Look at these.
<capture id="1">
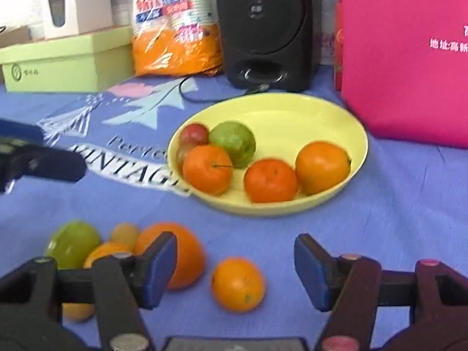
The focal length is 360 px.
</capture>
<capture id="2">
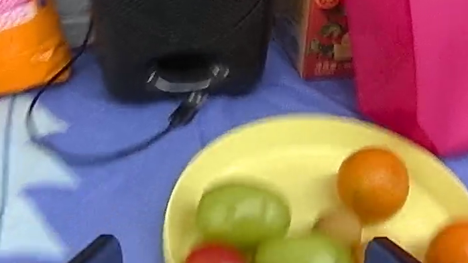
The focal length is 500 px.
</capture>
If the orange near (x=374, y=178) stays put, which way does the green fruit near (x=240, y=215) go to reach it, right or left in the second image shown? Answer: right
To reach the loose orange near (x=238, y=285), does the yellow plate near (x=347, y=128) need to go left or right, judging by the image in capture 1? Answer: left
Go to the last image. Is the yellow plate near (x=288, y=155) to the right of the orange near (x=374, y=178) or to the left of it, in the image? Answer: left
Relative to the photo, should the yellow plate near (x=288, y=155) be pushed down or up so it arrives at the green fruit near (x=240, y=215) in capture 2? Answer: down
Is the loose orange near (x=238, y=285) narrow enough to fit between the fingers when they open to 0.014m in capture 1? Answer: no
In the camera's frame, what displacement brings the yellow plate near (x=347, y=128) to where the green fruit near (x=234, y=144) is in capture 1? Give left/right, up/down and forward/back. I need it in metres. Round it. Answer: 0.11m to the left, 0.02m down and 0.04m back
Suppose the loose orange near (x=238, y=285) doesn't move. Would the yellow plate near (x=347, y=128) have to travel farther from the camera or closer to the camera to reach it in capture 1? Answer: closer
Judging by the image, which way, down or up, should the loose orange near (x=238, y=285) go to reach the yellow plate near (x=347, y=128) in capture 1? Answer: up
